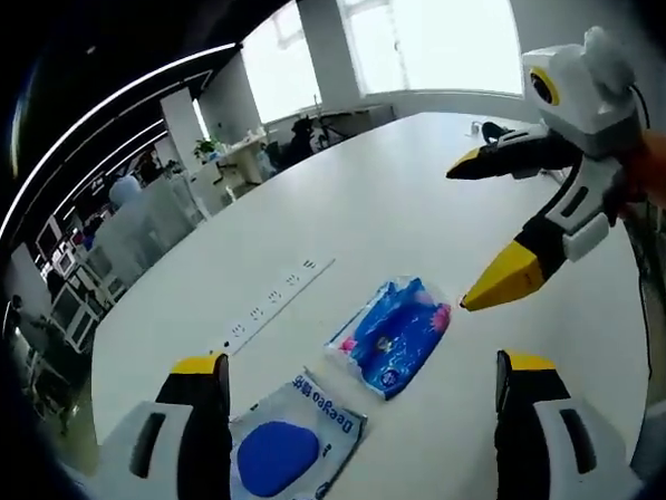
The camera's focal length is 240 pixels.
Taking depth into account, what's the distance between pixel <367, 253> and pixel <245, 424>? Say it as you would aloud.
thirty-two centimetres
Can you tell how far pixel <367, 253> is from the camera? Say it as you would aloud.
forty centimetres
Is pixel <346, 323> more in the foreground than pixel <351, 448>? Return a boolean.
false
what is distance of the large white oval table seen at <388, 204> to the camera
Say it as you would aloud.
fifty-one centimetres
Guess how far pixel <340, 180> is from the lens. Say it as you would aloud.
seventy centimetres
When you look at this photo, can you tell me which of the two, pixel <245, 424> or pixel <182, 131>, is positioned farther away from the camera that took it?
pixel <182, 131>
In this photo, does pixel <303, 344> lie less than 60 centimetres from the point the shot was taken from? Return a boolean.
true
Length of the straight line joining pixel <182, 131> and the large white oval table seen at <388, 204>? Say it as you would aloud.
five hundred forty-four centimetres
